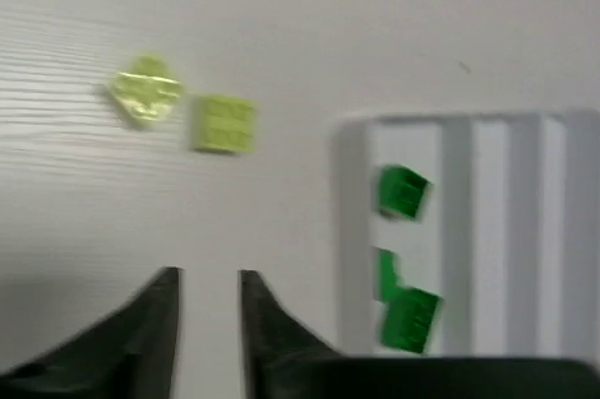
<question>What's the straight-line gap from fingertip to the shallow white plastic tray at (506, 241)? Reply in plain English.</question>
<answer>Straight-line range from the fingertips to the shallow white plastic tray: 0.382 m.</answer>
